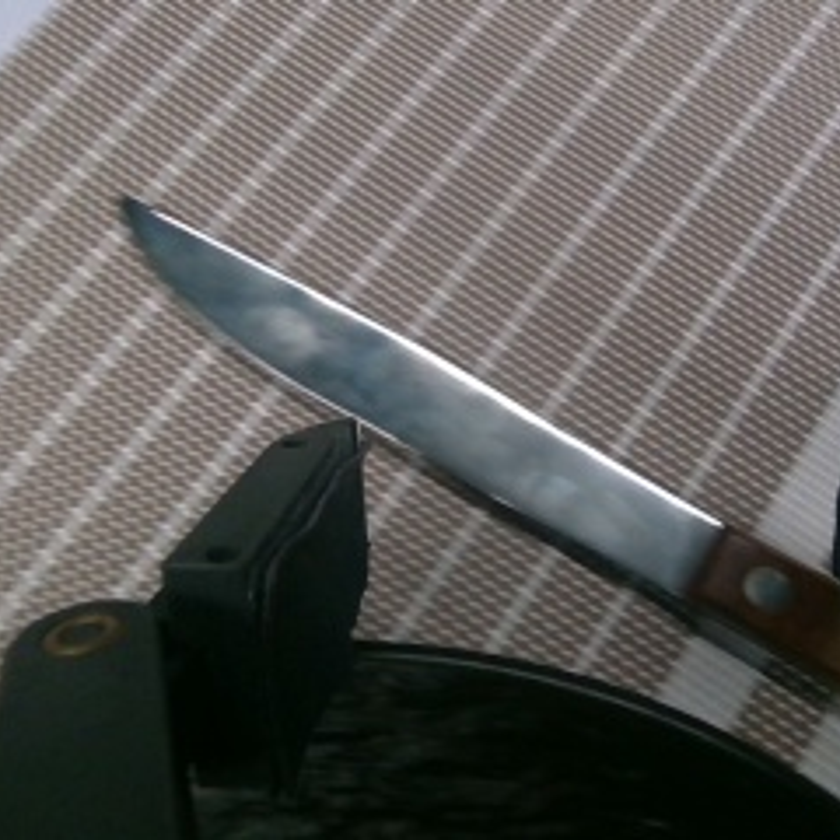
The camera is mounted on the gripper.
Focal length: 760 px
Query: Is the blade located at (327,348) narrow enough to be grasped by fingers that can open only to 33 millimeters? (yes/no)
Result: yes
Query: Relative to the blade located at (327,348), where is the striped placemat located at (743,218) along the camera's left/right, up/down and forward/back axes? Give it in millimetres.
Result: right by 71 / up by 23 / forward by 8
